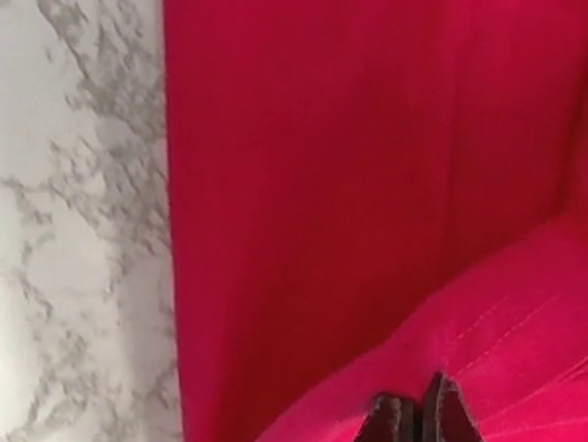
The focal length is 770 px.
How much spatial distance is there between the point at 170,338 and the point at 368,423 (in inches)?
5.34

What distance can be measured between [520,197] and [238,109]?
0.10 meters

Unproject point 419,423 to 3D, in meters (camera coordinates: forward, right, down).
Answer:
(0.116, 0.019, 0.031)

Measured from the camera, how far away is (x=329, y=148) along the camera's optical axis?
229 millimetres

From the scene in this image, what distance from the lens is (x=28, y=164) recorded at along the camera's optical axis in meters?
0.21

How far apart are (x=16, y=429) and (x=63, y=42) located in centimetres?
11.0

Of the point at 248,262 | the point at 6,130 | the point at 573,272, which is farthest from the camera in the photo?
the point at 248,262

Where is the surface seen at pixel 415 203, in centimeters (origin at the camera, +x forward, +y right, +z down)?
(24.2, 3.8, -0.6)

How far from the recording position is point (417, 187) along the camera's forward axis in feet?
0.79

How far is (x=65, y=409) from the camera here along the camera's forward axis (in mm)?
236

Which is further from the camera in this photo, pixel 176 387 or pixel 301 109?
pixel 176 387

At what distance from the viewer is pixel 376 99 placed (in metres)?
0.23

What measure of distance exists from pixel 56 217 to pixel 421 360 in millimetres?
111

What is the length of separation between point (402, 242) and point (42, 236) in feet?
0.34

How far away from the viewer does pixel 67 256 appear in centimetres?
22.2

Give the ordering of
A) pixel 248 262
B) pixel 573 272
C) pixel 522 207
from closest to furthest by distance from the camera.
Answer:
pixel 573 272
pixel 248 262
pixel 522 207

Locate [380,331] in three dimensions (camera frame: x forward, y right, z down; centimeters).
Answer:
(25.0, 2.8, 3.6)

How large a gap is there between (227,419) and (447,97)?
121 millimetres

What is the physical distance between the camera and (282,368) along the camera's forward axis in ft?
0.80

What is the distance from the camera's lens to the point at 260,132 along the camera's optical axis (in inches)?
8.69

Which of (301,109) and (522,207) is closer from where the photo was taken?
(301,109)

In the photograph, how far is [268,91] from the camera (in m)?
0.22
